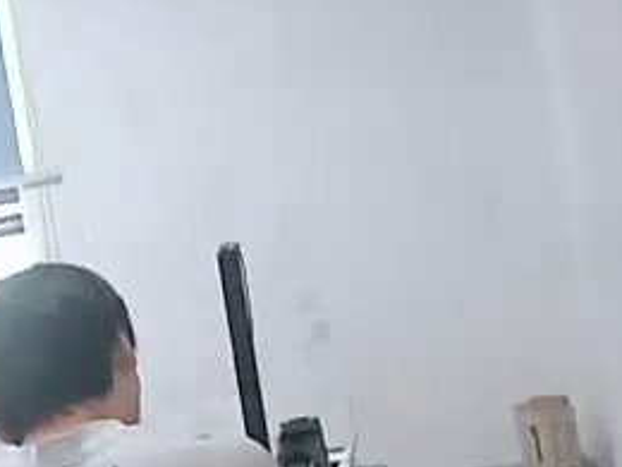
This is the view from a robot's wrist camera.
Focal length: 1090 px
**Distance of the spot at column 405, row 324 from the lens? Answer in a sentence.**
Measured from the camera, the spot at column 405, row 324 is 254cm away.

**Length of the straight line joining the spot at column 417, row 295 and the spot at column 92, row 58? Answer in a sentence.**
The spot at column 417, row 295 and the spot at column 92, row 58 are 95cm apart.

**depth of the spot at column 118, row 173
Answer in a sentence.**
In this image, the depth of the spot at column 118, row 173 is roughly 259cm.

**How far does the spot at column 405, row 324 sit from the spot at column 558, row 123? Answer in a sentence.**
distance from the spot at column 558, row 123 to the spot at column 405, row 324 is roughly 55cm

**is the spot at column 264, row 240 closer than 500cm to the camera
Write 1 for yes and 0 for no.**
1

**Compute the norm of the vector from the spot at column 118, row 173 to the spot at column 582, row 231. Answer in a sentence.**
As the crow flies, the spot at column 118, row 173 to the spot at column 582, row 231 is 106cm.

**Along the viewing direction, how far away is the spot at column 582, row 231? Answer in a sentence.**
Relative to the camera, the spot at column 582, row 231 sits at a depth of 241cm.

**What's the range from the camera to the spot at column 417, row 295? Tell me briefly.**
The spot at column 417, row 295 sits 254cm from the camera.

